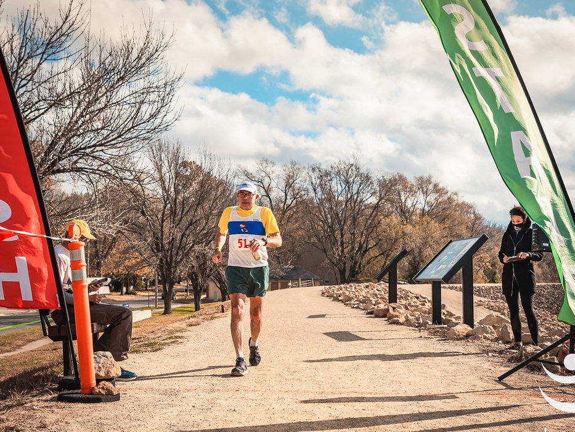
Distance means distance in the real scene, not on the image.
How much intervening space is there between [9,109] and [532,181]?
4711mm

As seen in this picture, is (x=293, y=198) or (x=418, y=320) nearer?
(x=418, y=320)

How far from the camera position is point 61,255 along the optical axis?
192 inches

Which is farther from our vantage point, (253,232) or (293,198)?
(293,198)

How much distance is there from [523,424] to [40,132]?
1010cm

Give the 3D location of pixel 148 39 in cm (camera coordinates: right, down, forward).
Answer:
(-311, -394, 1043)

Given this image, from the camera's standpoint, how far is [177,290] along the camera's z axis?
250ft

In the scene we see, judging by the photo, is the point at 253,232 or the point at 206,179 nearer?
the point at 253,232

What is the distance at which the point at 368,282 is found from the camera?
33.8 meters

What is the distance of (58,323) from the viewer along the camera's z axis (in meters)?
4.51

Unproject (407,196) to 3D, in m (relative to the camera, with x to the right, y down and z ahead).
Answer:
(14.47, -2.33, 55.69)

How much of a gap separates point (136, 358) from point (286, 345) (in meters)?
2.10

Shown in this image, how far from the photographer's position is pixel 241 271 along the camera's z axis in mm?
4970

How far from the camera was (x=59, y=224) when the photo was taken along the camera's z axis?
10290 mm

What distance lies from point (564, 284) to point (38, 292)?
15.1 ft

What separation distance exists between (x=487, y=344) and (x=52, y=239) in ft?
18.0

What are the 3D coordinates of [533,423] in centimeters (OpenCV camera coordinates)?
(166, 139, 311)

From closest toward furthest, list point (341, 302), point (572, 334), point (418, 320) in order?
point (572, 334)
point (418, 320)
point (341, 302)

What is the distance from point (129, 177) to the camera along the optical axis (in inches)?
427

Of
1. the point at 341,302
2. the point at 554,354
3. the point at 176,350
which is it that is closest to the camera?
the point at 554,354

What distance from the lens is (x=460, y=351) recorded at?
5932 millimetres

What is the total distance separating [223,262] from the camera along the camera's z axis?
26034 mm

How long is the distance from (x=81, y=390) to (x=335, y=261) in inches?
1979
